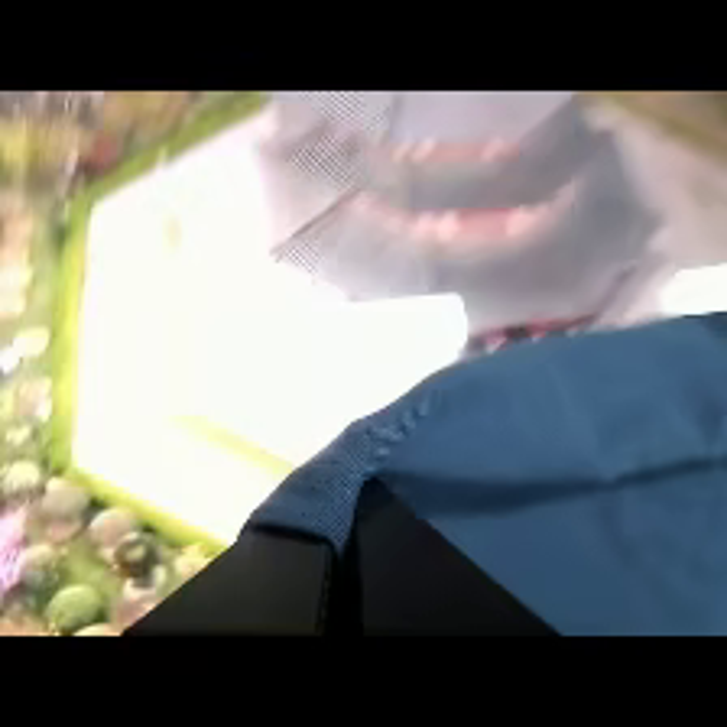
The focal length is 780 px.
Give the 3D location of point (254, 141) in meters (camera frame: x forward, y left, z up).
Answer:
(0.431, 0.046, 0.130)

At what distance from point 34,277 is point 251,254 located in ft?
0.36

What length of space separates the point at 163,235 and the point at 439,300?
0.16 m

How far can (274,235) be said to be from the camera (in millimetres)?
425

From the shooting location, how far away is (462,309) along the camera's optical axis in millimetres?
457

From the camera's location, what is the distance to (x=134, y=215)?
0.40 metres

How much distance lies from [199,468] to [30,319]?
10.8 centimetres

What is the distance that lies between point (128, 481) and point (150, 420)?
0.03 meters

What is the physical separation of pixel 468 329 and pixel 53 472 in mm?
238

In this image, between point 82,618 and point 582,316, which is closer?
point 82,618

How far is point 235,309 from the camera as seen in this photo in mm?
408

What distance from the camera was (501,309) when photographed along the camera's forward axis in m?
0.46

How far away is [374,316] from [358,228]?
52 millimetres

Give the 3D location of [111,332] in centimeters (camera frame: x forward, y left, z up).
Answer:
(38.4, 11.2, 2.1)

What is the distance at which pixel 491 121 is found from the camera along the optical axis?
0.49 m

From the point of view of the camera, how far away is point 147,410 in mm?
380

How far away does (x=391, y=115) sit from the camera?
0.46 m

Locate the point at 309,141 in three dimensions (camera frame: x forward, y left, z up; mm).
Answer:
(447, 17, 135)

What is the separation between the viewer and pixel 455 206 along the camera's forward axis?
469mm
